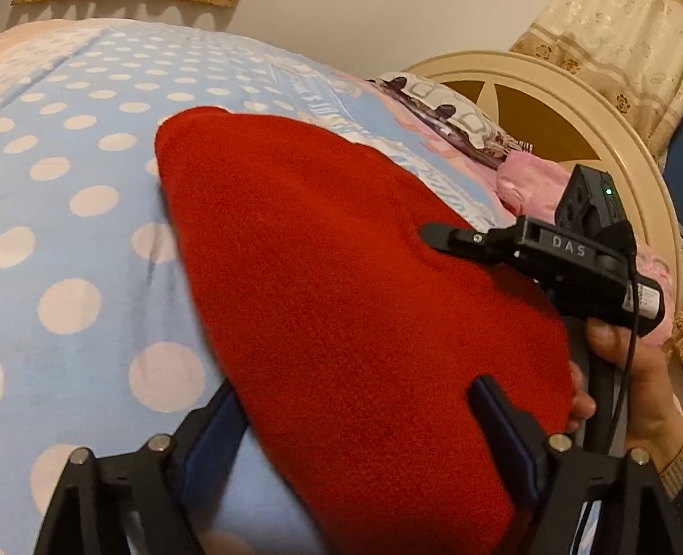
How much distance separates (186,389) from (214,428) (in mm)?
28

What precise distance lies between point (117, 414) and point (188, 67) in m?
0.472

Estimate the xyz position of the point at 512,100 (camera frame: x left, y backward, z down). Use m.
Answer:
(-0.686, -0.998, -0.744)

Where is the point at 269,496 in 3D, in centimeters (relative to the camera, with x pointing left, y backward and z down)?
(2.6, -8.8, 7.6)

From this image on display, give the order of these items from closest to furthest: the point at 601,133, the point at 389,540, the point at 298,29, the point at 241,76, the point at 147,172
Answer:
1. the point at 389,540
2. the point at 147,172
3. the point at 241,76
4. the point at 601,133
5. the point at 298,29

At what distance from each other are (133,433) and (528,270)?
0.213 m

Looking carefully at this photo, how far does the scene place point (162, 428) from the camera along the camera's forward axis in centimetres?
8.4

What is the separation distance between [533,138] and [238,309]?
1263 millimetres

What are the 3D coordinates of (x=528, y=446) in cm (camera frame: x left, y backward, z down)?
(-4.9, -6.3, 4.4)

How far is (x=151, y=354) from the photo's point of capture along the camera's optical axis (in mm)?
103

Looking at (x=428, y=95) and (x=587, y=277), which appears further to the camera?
(x=428, y=95)

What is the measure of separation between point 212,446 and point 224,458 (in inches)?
0.47

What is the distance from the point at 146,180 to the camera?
0.167 m

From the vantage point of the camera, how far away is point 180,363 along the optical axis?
0.107 meters

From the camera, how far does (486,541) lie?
2.25 inches

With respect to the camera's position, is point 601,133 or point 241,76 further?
point 601,133

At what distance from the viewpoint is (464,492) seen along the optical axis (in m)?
0.068

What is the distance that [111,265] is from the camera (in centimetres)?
11.9

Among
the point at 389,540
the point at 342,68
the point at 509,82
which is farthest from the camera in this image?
the point at 342,68

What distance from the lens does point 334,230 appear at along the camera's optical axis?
0.389 feet

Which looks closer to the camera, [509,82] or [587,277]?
[587,277]

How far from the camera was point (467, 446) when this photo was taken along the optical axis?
3.08 inches

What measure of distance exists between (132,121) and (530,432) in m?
0.319
